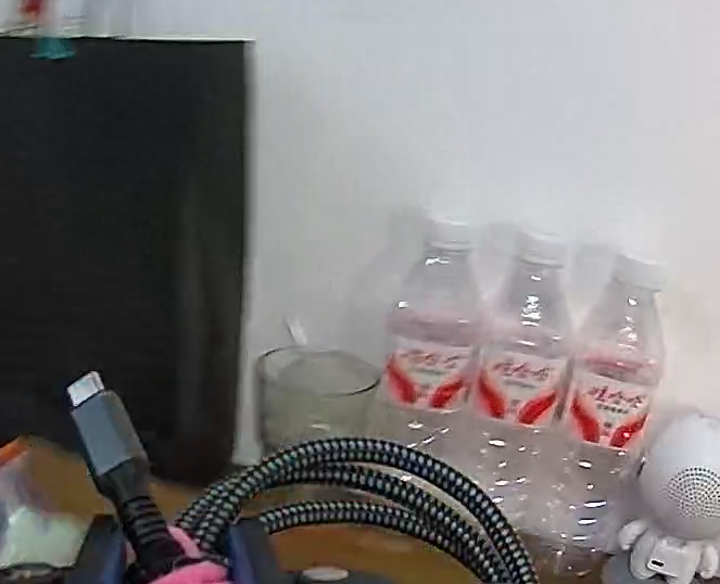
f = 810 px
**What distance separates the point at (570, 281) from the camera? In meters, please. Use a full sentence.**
The camera's distance to the point at (570, 281) comes out to 0.532 m.

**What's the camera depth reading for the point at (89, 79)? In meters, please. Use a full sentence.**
The picture puts the point at (89, 79) at a depth of 0.483 m.

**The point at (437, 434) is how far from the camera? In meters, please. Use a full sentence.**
Relative to the camera, the point at (437, 434) sits at a depth of 0.541 m.

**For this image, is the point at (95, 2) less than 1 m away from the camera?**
yes

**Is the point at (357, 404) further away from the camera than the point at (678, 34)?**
yes

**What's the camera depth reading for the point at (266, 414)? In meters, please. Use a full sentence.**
The picture puts the point at (266, 414) at a depth of 0.586 m.

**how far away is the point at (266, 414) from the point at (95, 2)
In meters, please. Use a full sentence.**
Measured in 3D, the distance from the point at (95, 2) to the point at (266, 414) is 0.342 m.

